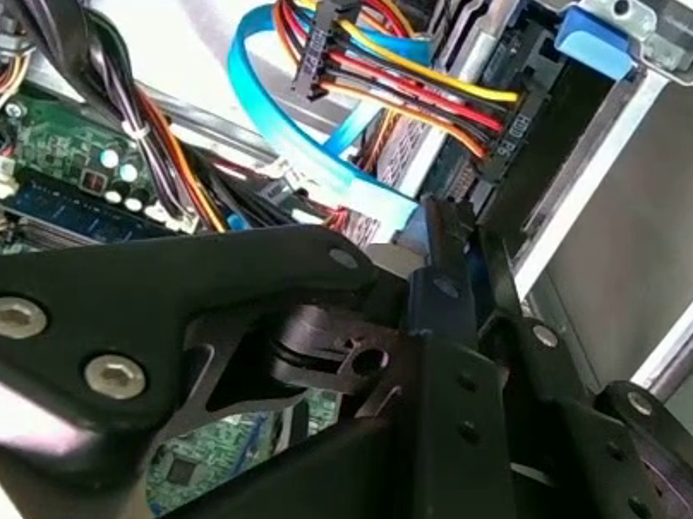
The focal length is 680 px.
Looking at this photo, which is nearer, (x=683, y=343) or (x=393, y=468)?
(x=393, y=468)

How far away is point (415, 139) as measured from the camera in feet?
0.631

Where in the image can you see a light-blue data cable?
(282, 132)

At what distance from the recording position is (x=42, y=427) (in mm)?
67

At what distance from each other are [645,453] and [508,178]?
0.268ft

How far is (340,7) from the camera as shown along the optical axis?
0.500ft

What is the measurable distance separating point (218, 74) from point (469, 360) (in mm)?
249

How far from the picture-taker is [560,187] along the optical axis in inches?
6.68

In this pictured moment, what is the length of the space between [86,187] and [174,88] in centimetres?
5.9

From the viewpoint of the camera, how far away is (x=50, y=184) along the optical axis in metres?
0.317

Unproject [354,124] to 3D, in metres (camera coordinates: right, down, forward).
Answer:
(0.003, -0.051, 0.261)

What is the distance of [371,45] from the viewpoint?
157mm

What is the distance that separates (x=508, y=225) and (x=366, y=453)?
10.5cm

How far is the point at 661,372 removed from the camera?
6.89 inches

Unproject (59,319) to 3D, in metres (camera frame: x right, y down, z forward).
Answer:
(-0.031, 0.007, 0.076)

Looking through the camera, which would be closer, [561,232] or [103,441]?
[103,441]

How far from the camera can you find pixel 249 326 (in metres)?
0.100

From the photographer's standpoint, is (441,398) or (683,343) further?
(683,343)
